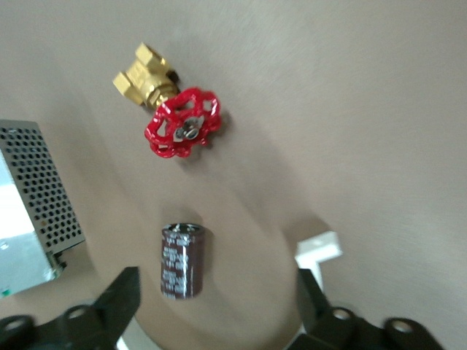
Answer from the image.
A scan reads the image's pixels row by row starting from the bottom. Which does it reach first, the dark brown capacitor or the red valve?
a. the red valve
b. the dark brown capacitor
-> b
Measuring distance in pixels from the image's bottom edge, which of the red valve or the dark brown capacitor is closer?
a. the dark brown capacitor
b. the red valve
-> a
